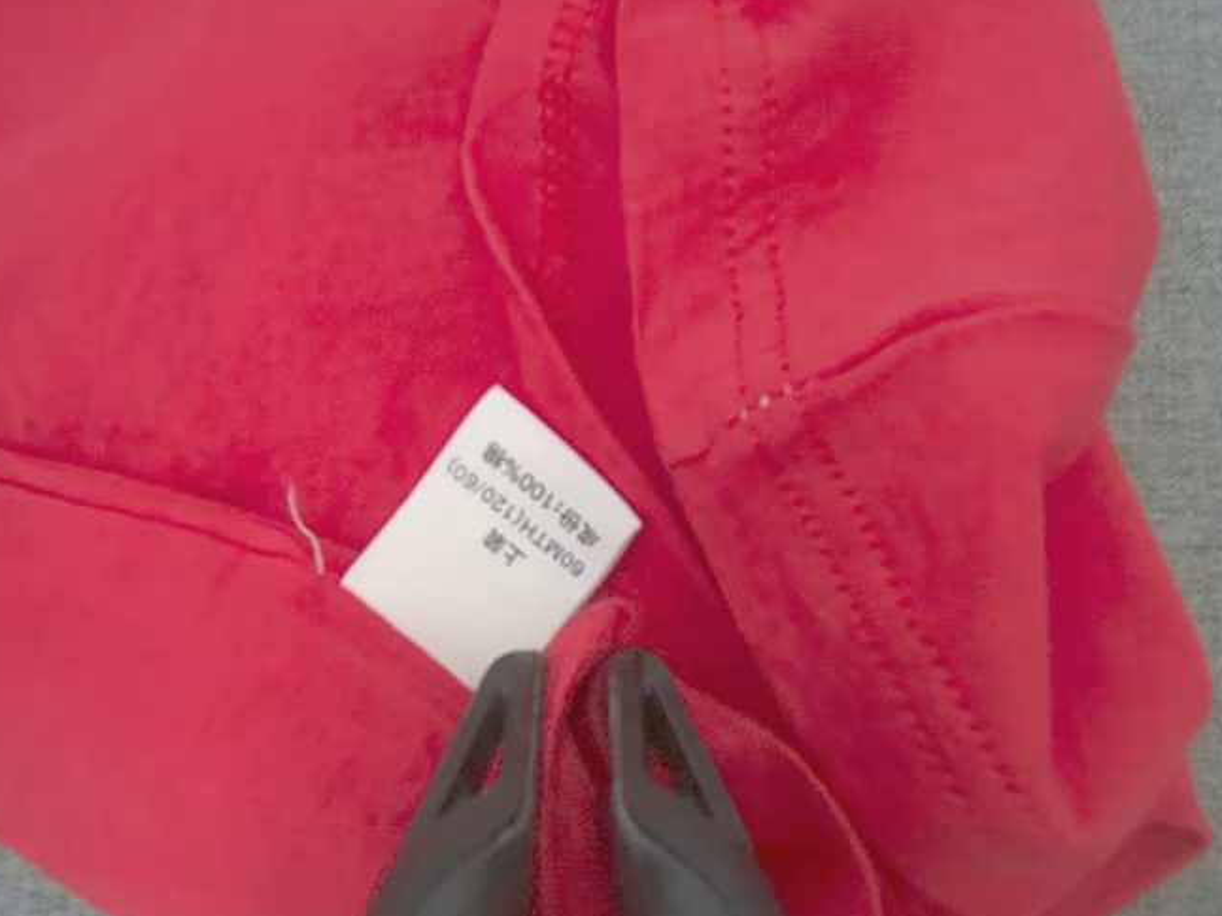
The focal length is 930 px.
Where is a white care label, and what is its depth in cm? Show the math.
Location: (495, 550)
Opposite edges: (420, 643), (572, 450)
Size in the image = sqrt((572 - 420)^2 + (643 - 450)^2) = 246 px
Real size ≈ 3.0 cm
Distance = focal length * real size / size in the image = 930 * 3.0 / 246 = 11.3 cm
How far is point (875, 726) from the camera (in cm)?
9.4
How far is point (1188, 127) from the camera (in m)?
0.130
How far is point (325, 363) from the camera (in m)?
0.130
